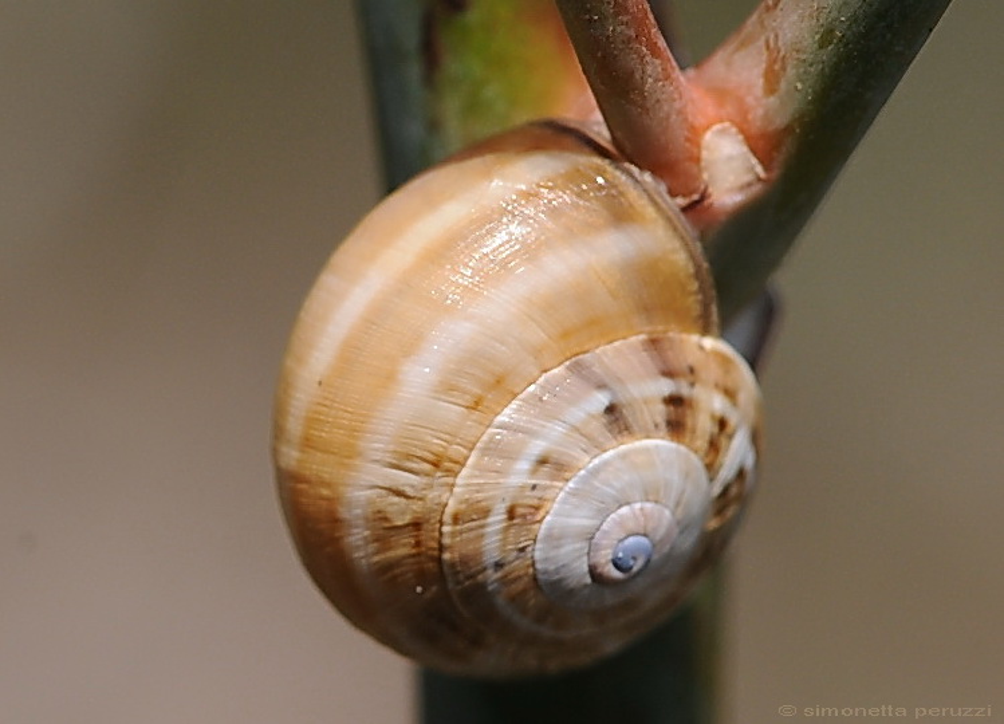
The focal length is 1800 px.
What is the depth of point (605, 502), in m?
0.05
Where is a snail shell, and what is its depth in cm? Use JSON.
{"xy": [515, 412], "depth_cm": 5.1}
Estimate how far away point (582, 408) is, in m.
0.05
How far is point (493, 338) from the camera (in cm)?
5.1
